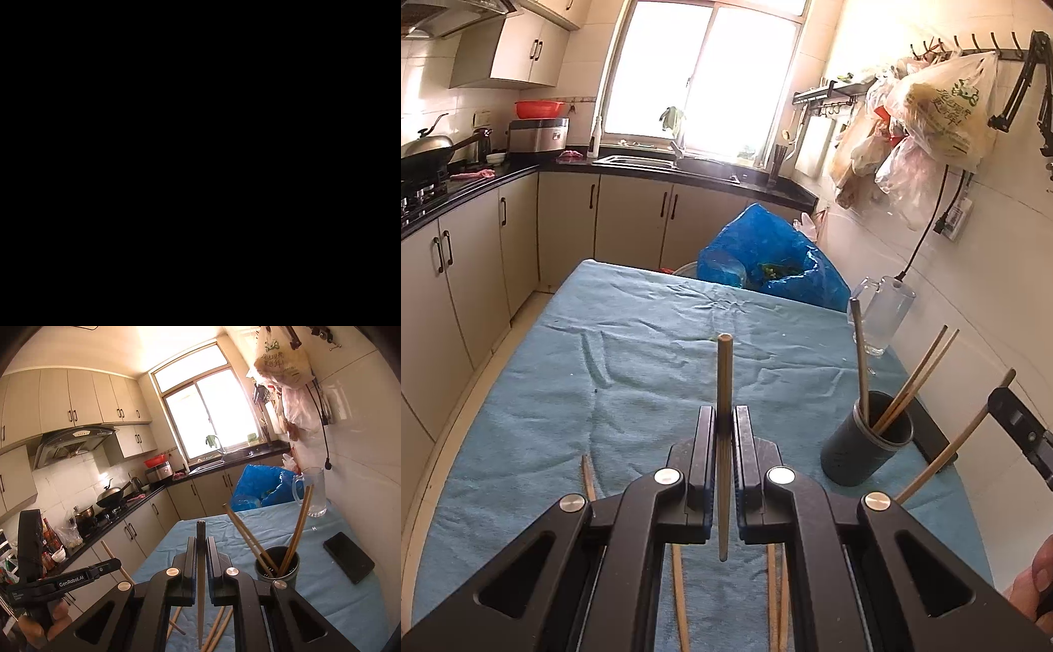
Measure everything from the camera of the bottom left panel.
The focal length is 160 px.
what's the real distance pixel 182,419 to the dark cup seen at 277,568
2.29 meters
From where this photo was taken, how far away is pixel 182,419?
2.16 meters
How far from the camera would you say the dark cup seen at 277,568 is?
0.24 meters
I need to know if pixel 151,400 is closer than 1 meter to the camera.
No
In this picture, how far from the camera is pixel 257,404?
1.65 meters
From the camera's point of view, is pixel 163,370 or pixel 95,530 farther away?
Pixel 163,370
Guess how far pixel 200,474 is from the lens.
1.66 meters
